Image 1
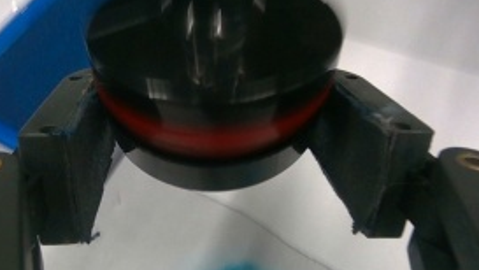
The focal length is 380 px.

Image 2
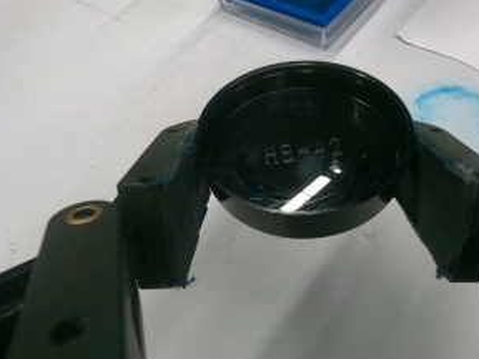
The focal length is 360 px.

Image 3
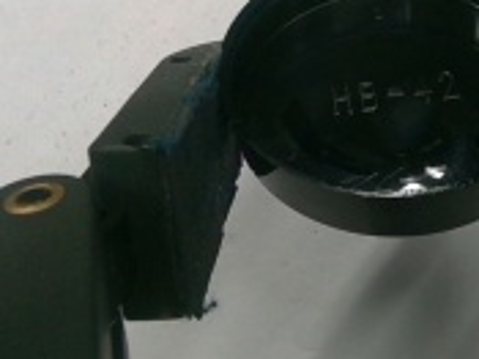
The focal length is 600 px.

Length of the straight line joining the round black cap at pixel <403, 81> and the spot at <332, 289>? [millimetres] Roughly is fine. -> 60
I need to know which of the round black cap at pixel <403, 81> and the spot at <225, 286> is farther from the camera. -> spot at <225, 286>
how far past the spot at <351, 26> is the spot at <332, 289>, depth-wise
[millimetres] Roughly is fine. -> 40
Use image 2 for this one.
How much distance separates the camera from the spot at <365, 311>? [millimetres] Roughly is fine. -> 128
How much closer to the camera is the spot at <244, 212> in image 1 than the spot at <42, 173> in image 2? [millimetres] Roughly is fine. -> 62
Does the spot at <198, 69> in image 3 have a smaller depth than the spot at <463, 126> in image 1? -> yes
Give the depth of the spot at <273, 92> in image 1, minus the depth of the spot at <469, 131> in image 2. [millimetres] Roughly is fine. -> -78
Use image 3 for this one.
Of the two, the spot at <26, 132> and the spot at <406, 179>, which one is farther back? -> spot at <26, 132>
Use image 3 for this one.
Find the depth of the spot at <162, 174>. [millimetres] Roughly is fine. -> 73
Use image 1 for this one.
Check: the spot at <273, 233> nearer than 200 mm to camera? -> yes
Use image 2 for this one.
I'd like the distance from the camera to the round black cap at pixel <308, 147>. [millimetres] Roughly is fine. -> 93
